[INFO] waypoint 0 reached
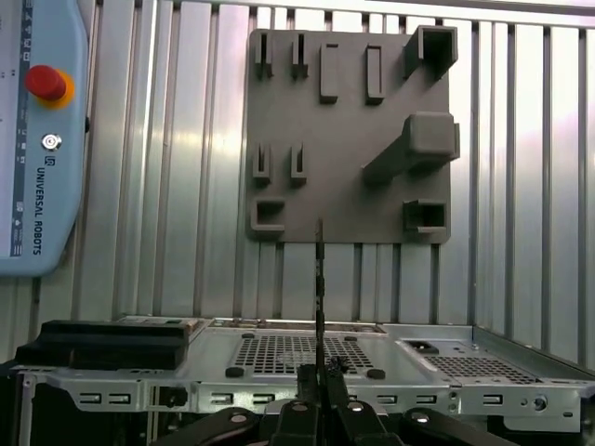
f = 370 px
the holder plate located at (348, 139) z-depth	37 cm
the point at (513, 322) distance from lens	37 cm
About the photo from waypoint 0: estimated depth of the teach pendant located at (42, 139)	33 cm
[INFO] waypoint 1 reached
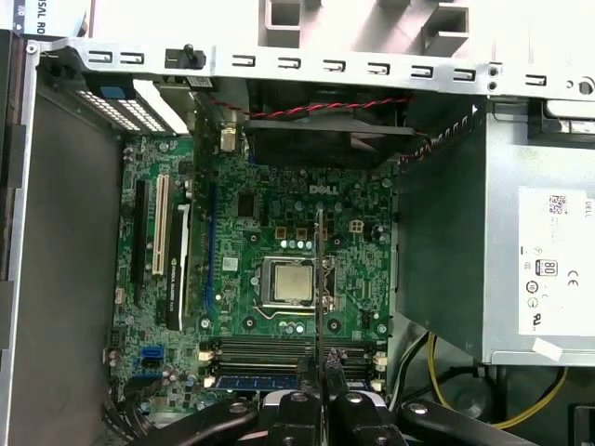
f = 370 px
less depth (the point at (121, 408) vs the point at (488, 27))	the point at (121, 408)
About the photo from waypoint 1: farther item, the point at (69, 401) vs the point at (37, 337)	the point at (69, 401)
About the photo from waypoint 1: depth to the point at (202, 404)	32 cm
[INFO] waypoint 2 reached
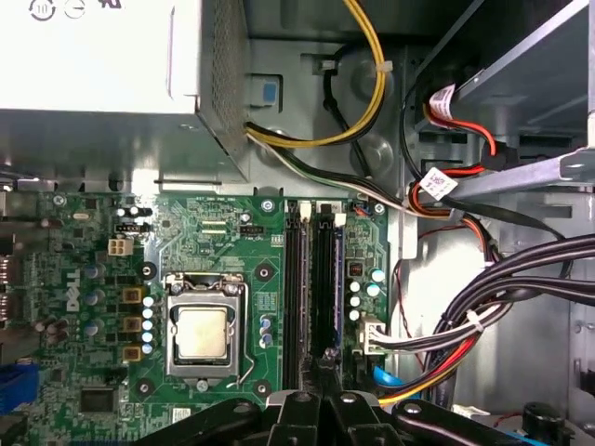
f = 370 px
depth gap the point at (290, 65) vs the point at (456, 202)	8 cm
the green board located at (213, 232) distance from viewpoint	24 cm
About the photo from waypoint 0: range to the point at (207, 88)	37 cm
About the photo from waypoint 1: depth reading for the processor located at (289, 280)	32 cm
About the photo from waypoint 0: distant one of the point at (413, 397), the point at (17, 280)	the point at (17, 280)
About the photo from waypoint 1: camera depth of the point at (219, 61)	18 cm
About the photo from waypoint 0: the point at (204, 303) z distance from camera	36 cm
